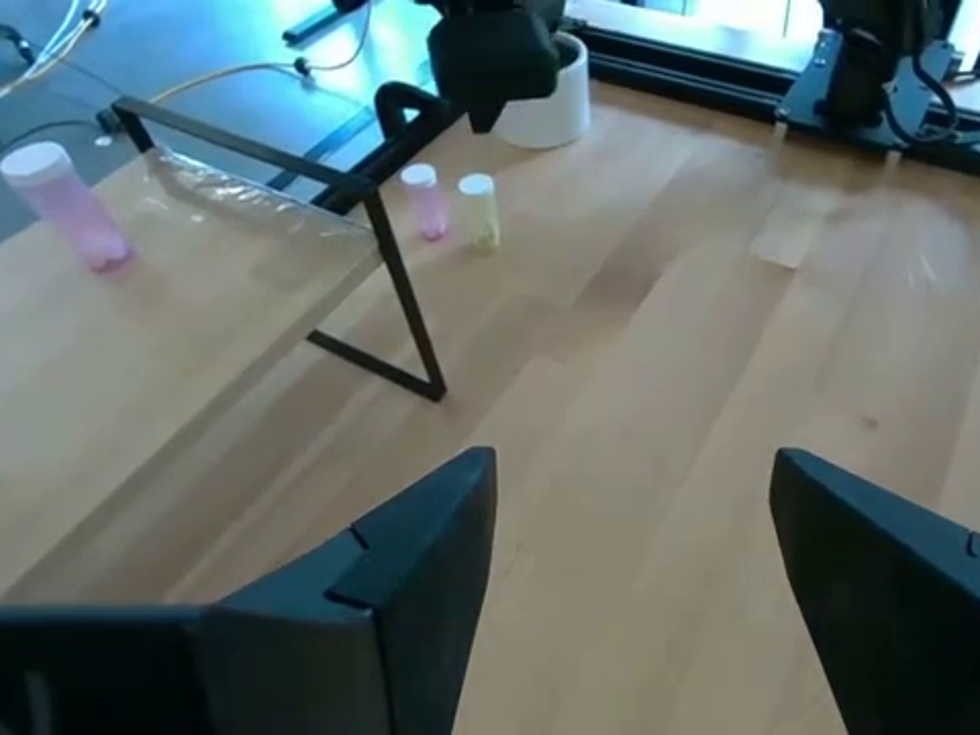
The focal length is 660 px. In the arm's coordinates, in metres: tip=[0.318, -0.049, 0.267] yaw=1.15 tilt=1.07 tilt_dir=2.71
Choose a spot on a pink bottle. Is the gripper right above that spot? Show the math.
Pink bottle: at (45, 182)
Where the gripper would land: below the image
Gap right in the image ~ -0.259 m
Gap up in the image ~ 0.213 m
Image right, in the arm's axes = (cos(yaw), sin(yaw)) = (cos(1.15), sin(1.15)) = (0.408, 0.913)
Image up, in the arm's axes = (-sin(yaw), cos(yaw)) = (-0.913, 0.408)
Move = gap right * image right + gap up * image up = -0.259 * (0.408, 0.913) + 0.213 * (-0.913, 0.408) = (-0.300, -0.150) m
Target = tip + move = (0.318, -0.049) + (-0.300, -0.150) = (0.018, -0.199) m
Distance to move = sqrt((-0.300)**2 + (-0.150)**2) = 0.335 m
Lined up (within 0.02 m)? 0.335 >= 0.02, so no
